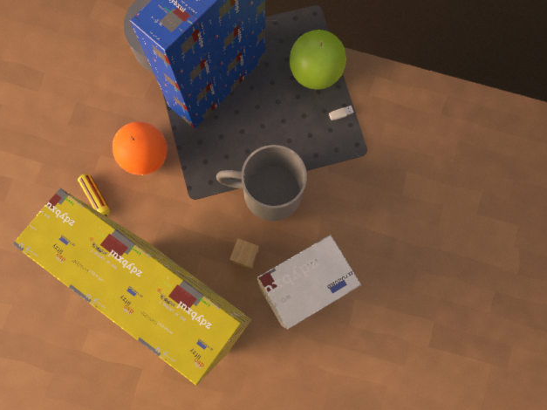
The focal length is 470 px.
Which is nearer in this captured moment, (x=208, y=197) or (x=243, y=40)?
(x=243, y=40)

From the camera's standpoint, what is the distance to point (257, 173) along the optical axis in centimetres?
70.3

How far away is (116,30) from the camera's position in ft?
2.49

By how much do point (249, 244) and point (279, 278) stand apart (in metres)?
0.16

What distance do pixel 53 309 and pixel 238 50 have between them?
442 mm

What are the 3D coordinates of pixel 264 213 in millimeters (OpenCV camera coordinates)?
(-12, 12, 646)

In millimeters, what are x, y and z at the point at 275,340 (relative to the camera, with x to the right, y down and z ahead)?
(2, 190, 654)

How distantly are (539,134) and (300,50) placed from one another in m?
0.39

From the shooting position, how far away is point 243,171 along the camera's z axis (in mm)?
618

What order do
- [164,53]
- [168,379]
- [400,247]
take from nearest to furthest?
[164,53]
[168,379]
[400,247]

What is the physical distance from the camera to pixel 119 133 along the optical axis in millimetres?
656

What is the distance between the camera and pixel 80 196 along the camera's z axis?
0.70 meters

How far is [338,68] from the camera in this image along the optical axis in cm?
68.3

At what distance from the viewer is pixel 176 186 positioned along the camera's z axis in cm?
70.2

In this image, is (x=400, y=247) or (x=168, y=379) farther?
(x=400, y=247)

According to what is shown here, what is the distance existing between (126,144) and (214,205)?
148 millimetres

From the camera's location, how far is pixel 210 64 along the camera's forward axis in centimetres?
61.8
